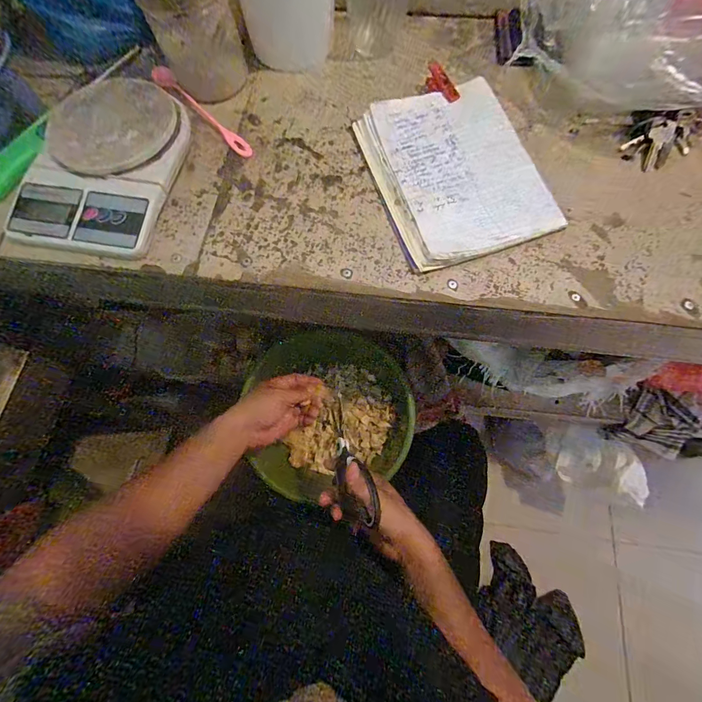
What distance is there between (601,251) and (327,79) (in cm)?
37.7

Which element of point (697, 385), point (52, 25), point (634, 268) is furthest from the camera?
point (697, 385)

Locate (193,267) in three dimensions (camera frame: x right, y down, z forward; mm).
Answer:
(-160, -85, 349)

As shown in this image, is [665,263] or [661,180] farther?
[661,180]

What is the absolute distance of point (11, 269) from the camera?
0.372m

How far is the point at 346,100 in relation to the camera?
419 mm

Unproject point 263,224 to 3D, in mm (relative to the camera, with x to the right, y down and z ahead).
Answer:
(-92, -133, 363)

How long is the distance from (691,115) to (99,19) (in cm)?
71.5

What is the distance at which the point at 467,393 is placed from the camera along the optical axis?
0.705 m

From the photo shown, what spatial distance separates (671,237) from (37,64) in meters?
0.740

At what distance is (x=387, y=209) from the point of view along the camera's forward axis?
367mm

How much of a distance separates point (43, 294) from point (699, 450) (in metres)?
1.494

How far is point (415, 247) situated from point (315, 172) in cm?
14.8

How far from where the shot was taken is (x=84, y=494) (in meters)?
0.515

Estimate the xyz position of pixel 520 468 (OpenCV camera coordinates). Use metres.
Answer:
(0.491, 0.342, 1.001)

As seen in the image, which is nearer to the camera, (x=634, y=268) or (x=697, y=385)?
(x=634, y=268)

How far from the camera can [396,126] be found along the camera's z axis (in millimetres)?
385

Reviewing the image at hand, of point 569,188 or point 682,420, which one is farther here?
point 682,420

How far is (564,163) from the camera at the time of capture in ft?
1.242

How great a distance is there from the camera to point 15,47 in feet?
1.279

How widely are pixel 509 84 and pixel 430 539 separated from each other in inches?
21.87

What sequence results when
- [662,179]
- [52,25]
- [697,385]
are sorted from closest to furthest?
[662,179] < [52,25] < [697,385]

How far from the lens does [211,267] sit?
1.144 ft
